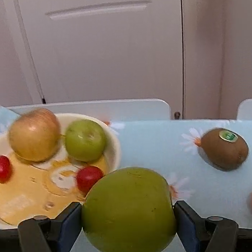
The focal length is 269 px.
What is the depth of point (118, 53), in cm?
122.9
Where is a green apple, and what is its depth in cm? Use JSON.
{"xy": [129, 218], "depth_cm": 12.4}
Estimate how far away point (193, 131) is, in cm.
37.9
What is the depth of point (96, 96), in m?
1.405
